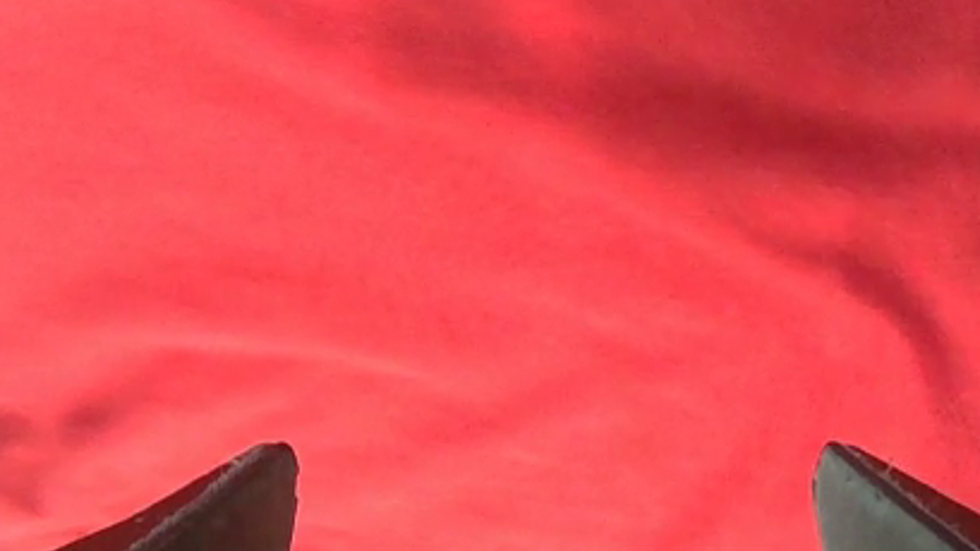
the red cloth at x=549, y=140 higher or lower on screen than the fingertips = higher
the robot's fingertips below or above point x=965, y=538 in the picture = above
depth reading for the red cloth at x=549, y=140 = 179 mm
